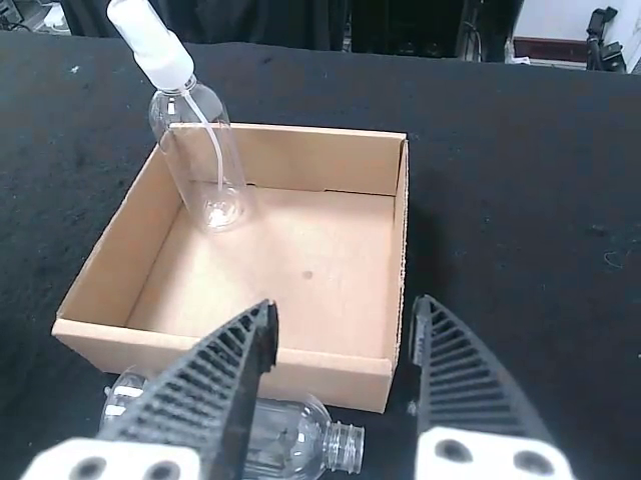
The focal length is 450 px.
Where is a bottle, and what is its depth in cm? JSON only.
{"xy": [207, 177], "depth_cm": 25.6}
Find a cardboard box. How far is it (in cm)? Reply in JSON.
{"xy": [318, 249], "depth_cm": 27.0}
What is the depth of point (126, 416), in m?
0.09
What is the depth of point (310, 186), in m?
0.30
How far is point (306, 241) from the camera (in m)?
0.27
